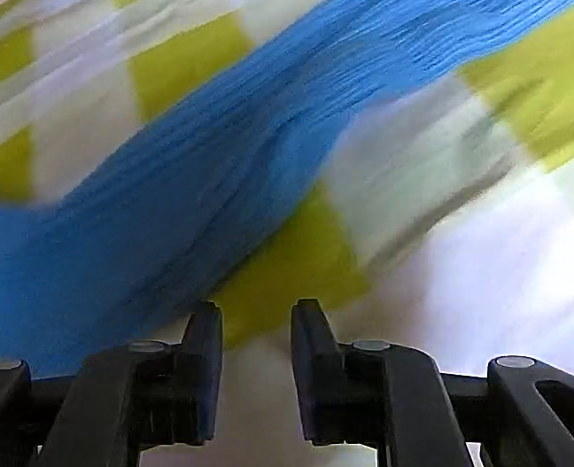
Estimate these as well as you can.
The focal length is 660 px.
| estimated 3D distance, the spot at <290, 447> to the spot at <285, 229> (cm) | 6.5 |
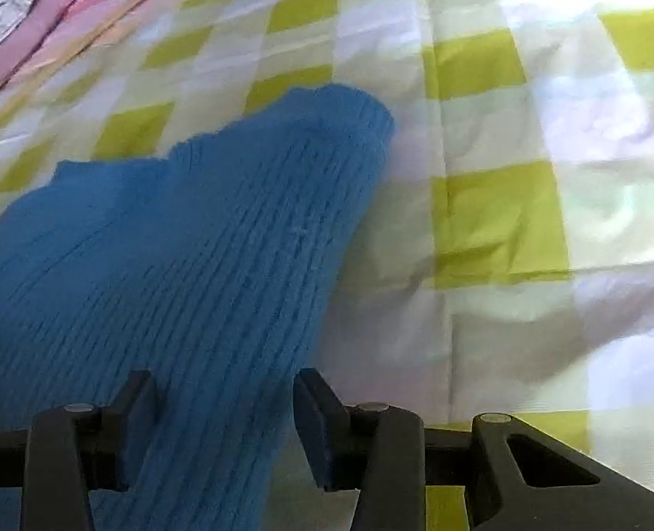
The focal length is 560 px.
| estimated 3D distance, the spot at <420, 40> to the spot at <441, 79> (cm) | 4.4 |
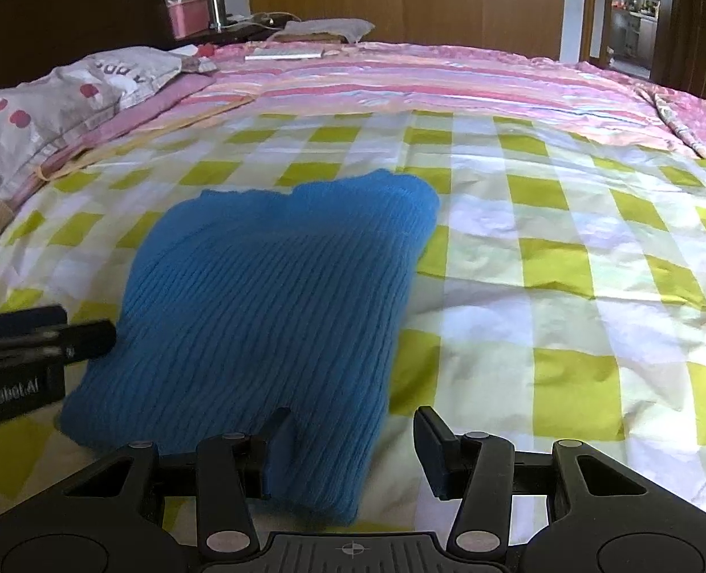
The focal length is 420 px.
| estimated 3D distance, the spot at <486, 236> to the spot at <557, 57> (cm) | 214.2 |
